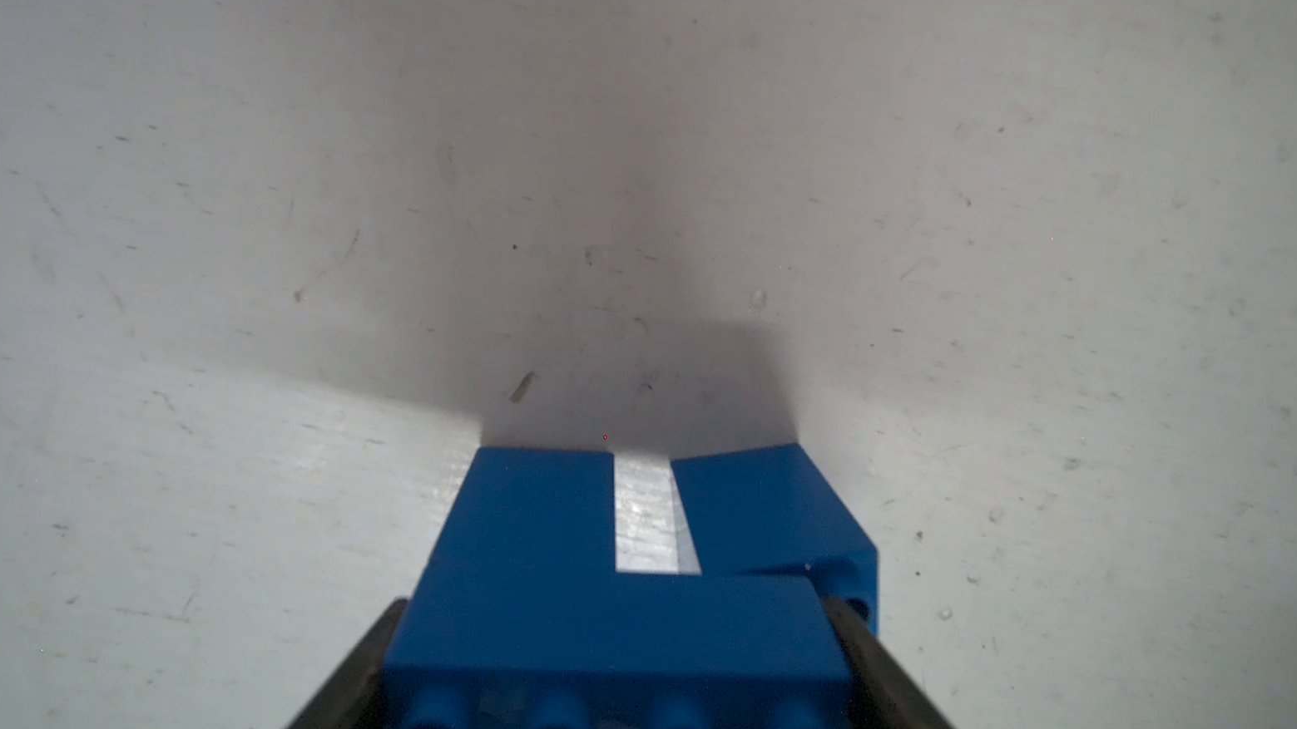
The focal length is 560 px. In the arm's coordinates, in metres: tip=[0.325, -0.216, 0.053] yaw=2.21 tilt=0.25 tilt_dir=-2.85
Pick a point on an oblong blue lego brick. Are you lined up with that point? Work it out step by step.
Oblong blue lego brick: pixel (611, 640)
Where the gripper would land: (596, 491)
Error right in the image ≈ -0.001 m
Error up in the image ≈ 0.011 m (measured in the arm's xy plane; from this camera angle, the point appears below the landing spot)
Image right, in the arm's axes = (cos(yaw), sin(yaw)) = (cos(2.21), sin(2.21)) = (-0.597, 0.803)
Image up, in the arm's axes = (-sin(yaw), cos(yaw)) = (-0.803, -0.597)
Move = error right × image right + error up × image up = -0.001 × (-0.597, 0.803) + 0.011 × (-0.803, -0.597) = (-0.008, -0.007) m
Goal = tip + move = (0.325, -0.216) + (-0.008, -0.007) = (0.317, -0.223) m
Length of the move = √((-0.008)² + (-0.007)²) = 0.011 m
Lined up (within 0.02 m)? 0.011 < 0.02, so yes
